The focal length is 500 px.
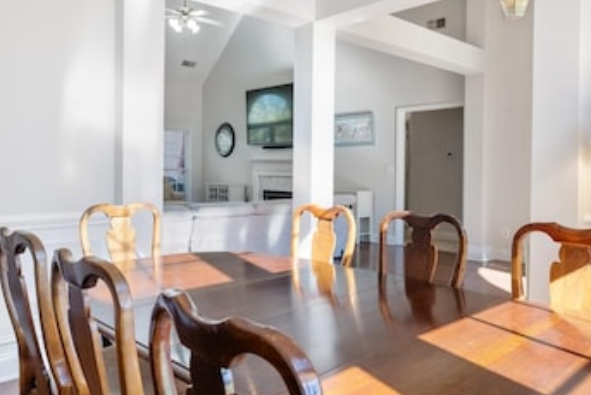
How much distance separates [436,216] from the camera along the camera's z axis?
1.93 meters

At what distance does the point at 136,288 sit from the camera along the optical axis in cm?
185

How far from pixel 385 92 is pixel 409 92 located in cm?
40

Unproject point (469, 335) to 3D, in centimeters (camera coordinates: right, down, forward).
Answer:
(45, 35, 126)

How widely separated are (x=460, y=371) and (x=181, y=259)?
62.7 inches

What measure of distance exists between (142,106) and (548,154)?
2.39m

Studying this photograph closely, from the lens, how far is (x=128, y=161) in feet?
10.3

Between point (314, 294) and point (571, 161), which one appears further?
point (571, 161)

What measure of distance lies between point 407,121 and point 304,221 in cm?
411

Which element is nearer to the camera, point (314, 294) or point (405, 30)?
point (314, 294)

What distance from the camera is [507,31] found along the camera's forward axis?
5.70m

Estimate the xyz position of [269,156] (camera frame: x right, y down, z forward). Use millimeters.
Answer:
(-409, -730, 8740)

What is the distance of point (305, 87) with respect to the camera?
13.4 feet

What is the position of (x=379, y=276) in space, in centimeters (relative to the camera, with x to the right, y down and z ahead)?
(33, 30, 193)

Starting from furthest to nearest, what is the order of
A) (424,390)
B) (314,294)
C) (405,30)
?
(405,30), (314,294), (424,390)

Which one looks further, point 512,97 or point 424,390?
point 512,97

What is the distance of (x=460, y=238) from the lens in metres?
1.84

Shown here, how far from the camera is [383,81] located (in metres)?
7.16

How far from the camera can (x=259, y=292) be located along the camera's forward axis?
1.76 meters

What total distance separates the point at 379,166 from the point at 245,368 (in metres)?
6.36

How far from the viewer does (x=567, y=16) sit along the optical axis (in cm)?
237

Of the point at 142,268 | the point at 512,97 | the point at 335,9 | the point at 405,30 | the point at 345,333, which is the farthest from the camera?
the point at 512,97

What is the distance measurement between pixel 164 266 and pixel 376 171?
5417 mm
